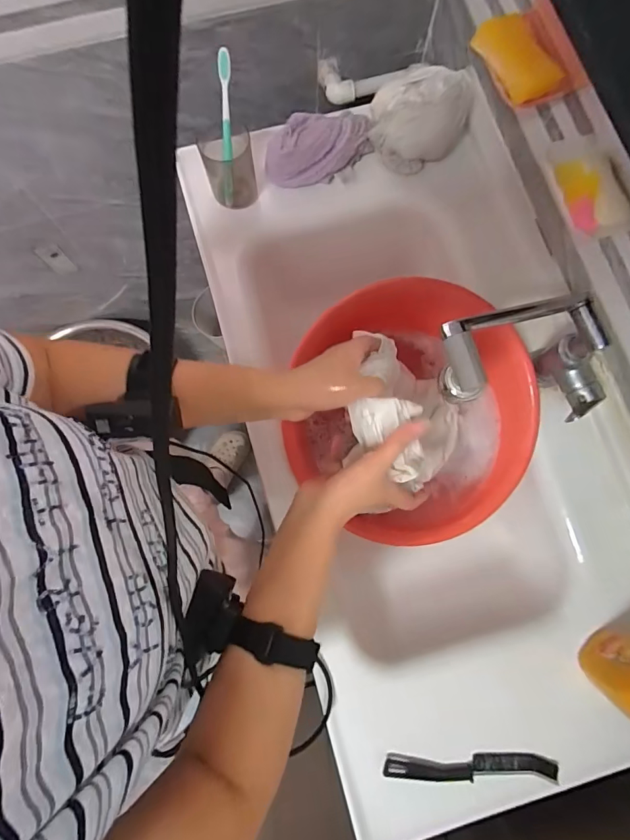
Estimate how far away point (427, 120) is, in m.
0.627
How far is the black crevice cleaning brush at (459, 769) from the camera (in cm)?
51.2
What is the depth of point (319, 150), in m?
0.618
